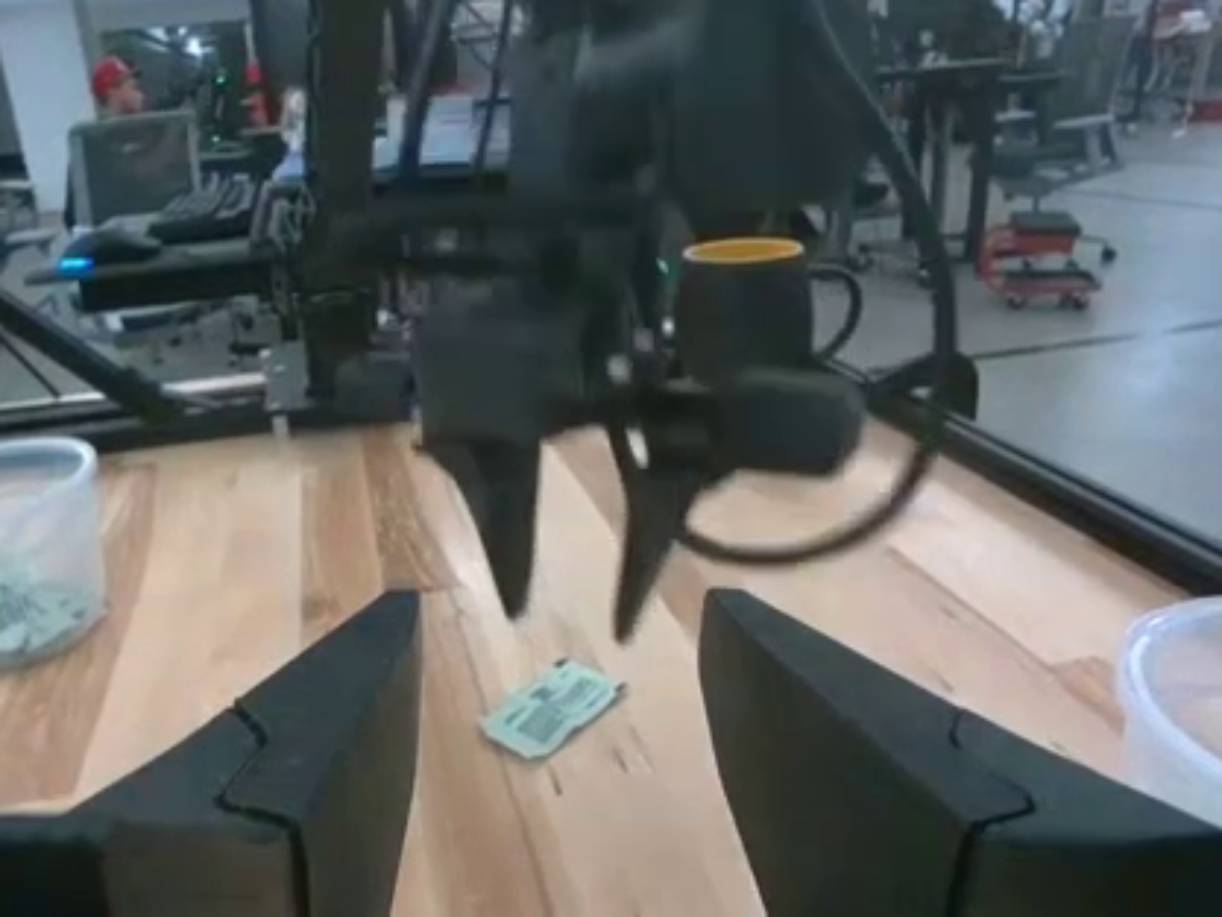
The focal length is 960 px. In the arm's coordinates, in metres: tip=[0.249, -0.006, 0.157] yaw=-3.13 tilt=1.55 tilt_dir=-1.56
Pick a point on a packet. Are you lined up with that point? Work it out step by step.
Packet: at (552, 707)
Where the gripper would land if it went straight down: below the image
Error right in the image ≈ 0.013 m
Error up in the image ≈ 0.233 m
Image right, in the arm's axes = (cos(yaw), sin(yaw)) = (cos(-3.13), sin(-3.13)) = (-1.000, -0.012)
Image up, in the arm's axes = (-sin(yaw), cos(yaw)) = (0.012, -1.000)
Move = error right · image right + error up · image up = 0.013 · (-1.000, -0.012) + 0.233 · (0.012, -1.000) = (-0.010, -0.233) m
Target = tip + move = (0.249, -0.006) + (-0.010, -0.233) = (0.239, -0.239) m
Distance to move = √((-0.010)² + (-0.233)²) = 0.233 m
Lined up (within 0.02 m)? 0.233 ≥ 0.02, so no
